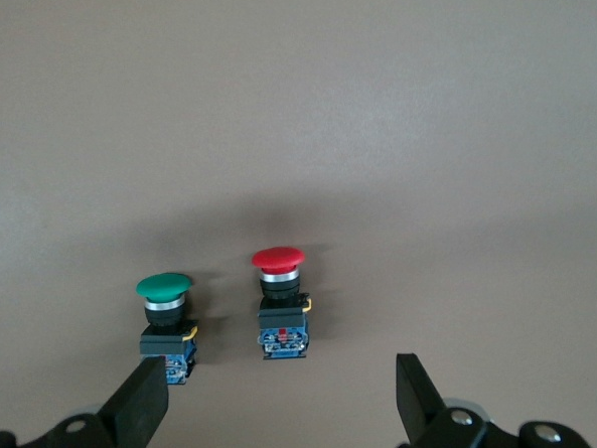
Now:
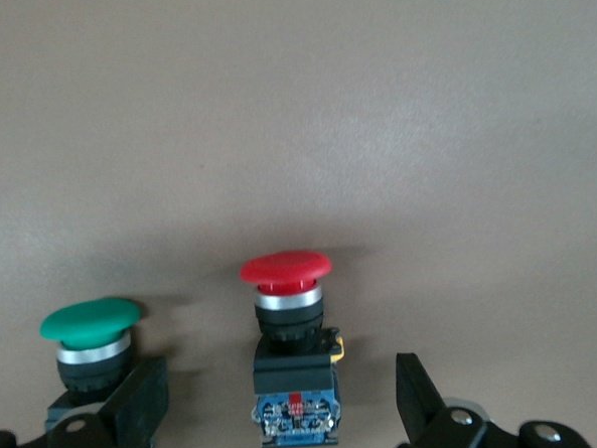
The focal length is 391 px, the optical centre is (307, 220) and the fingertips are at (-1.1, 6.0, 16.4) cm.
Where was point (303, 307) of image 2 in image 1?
[287, 281]
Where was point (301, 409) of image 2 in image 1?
[285, 337]
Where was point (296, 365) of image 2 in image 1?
[283, 313]
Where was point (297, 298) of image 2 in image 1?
[284, 275]
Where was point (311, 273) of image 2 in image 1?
[293, 261]
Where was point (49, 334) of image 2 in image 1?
[140, 292]
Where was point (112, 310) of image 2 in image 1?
[174, 281]
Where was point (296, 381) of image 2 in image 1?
[283, 322]
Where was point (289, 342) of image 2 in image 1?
[279, 300]
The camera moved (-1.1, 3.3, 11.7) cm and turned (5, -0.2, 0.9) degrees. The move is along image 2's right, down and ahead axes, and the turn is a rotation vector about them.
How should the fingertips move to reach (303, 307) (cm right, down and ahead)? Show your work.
In image 1: (287, 281)
Lens distortion: small
With the camera's turn undone = (287, 281) rotated by (-5, 0.2, -0.9) degrees = (289, 317)
Disparity in x = 289 - 303 = -14 px
Pixels from centre = 289 - 307 = -18 px
Depth = (focal length * move right - pixels from centre * move ahead) / disparity = (391 * (-1.1) - (-18) * 11.7) / (-14) = (-430.1 - (-210.6)) / (-14) = -219.5 / (-14) = 15.7 cm
Right of the camera = (x - centre x) * depth / focal length = (303 - 307) * 15.7 / 391 = -0.2 cm
Down from the camera = (y - centre y) * depth / focal length = (307 - 220) * 15.7 / 391 = 3.5 cm
Offset = (right, down, depth) - fingertips = (-0.2, 3.5, 15.7) - (-1.1, 6.0, 16.4) = (0.9, -2.5, -0.7) cm
Between the fingers? no
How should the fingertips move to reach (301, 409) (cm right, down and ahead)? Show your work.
In image 1: (285, 337)
Lens distortion: small
With the camera's turn undone = (285, 337) rotated by (-5, 0.2, -0.9) degrees = (288, 376)
Disparity in y = 376 - 409 = -33 px
Pixels from centre = 376 - 220 = 156 px
Depth = (focal length * move down - pixels from centre * move ahead) / disparity = (391 * 3.3 - 156 * 11.7) / (-33) = (1290.3 - 1825.2) / (-33) = -534.9 / (-33) = 16.2 cm
Right of the camera = (x - centre x) * depth / focal length = (301 - 307) * 16.2 / 391 = -0.2 cm
Down from the camera = (y - centre y) * depth / focal length = (409 - 220) * 16.2 / 391 = 7.8 cm
Offset = (right, down, depth) - fingertips = (-0.2, 7.8, 16.2) - (-1.1, 6.0, 16.4) = (0.9, 1.8, -0.2) cm
Between the fingers? no
